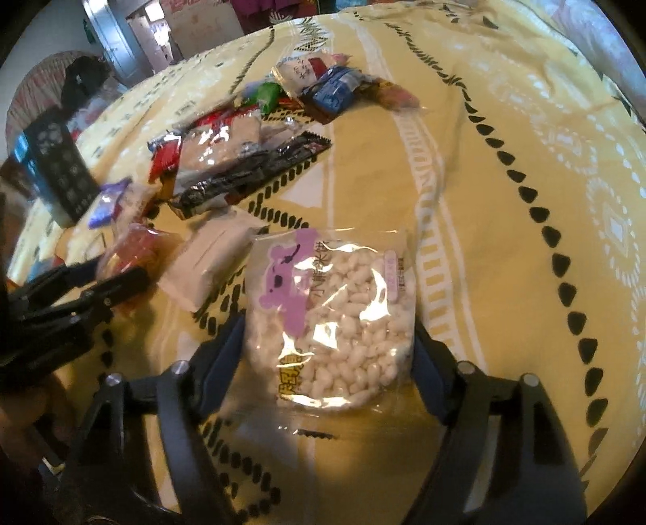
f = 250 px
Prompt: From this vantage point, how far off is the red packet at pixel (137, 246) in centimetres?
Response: About 14.5 cm.

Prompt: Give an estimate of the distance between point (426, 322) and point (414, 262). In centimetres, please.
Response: About 3.2 cm.

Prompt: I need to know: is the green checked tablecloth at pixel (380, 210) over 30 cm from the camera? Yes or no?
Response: Not in the image.

